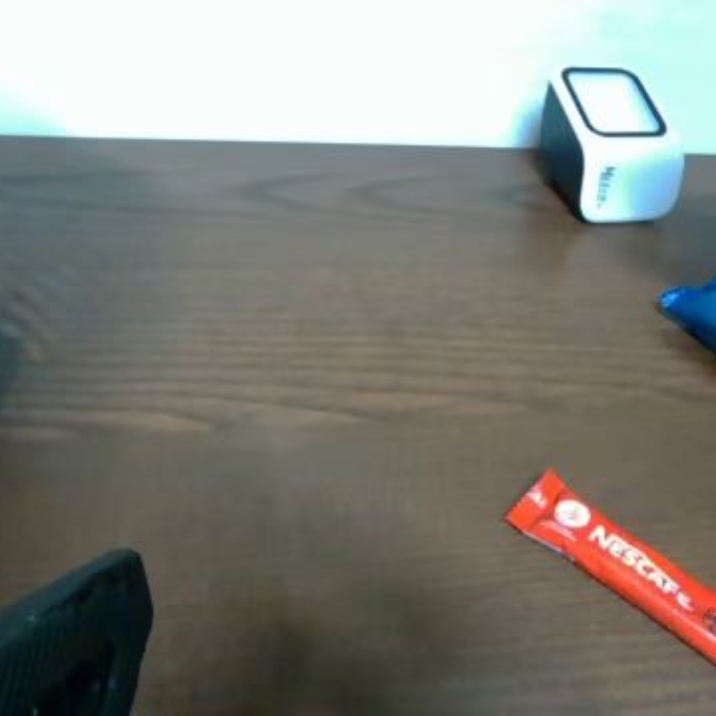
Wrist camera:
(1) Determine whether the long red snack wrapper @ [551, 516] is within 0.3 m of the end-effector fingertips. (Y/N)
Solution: Y
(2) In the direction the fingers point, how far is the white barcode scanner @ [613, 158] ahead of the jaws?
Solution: Approx. 0.428 m
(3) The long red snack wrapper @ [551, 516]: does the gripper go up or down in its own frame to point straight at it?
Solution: Down
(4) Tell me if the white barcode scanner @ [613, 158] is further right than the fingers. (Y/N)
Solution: Y
